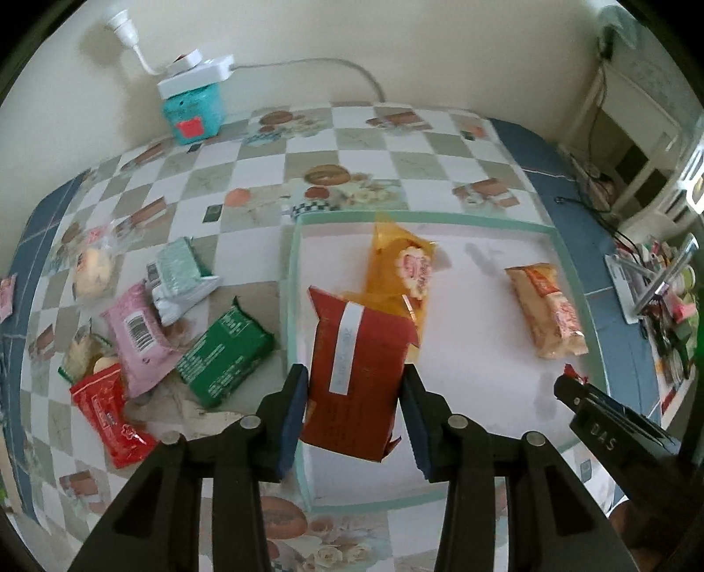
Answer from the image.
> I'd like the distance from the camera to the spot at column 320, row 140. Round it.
It's about 32 centimetres away.
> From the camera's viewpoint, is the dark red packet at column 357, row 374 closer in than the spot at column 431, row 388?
yes
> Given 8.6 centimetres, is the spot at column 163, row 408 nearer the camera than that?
no
